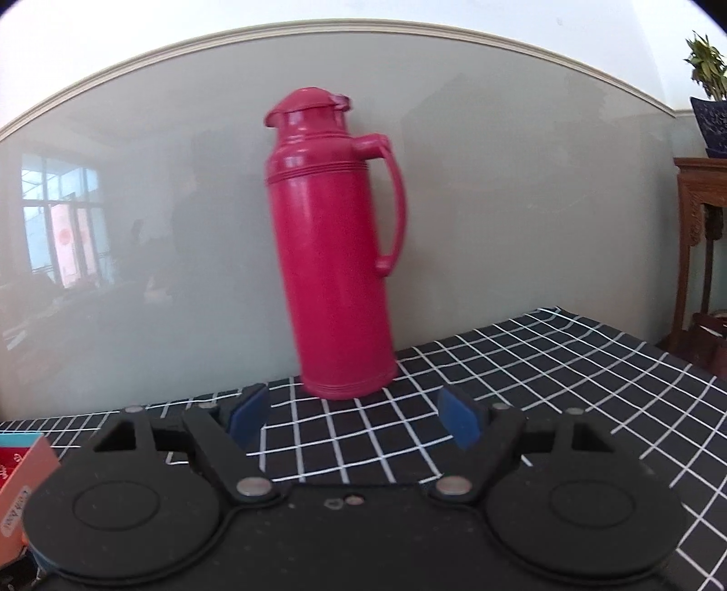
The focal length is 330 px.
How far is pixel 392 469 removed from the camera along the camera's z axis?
278 millimetres

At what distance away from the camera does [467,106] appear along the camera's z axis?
0.479 meters

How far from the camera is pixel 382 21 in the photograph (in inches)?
16.19

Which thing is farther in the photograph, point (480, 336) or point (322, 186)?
point (480, 336)

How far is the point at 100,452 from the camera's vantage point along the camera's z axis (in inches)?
2.42

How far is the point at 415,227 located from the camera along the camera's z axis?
0.505 metres

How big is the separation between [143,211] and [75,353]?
10.60 inches

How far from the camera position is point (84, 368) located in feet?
1.396

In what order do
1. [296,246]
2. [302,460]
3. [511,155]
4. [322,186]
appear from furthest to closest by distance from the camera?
1. [511,155]
2. [296,246]
3. [322,186]
4. [302,460]

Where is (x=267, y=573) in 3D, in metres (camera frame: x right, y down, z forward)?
(-0.013, 0.037, 0.036)

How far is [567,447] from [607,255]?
788 millimetres

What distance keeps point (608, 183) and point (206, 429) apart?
2.853ft

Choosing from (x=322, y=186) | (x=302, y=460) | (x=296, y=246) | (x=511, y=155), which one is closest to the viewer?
(x=302, y=460)

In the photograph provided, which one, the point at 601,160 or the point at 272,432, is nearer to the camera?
the point at 272,432

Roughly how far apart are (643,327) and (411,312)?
778mm

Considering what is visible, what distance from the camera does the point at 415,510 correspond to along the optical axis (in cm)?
5.1

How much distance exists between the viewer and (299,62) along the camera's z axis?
0.407 meters

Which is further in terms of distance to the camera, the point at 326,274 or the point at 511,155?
the point at 511,155

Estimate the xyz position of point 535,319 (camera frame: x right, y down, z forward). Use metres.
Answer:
(0.318, 0.016, 0.539)

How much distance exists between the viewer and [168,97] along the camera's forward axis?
373mm

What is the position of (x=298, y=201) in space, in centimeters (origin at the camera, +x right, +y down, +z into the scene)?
(-6.4, -12.1, 36.0)

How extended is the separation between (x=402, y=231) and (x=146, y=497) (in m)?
0.363

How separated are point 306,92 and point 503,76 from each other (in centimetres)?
40.6
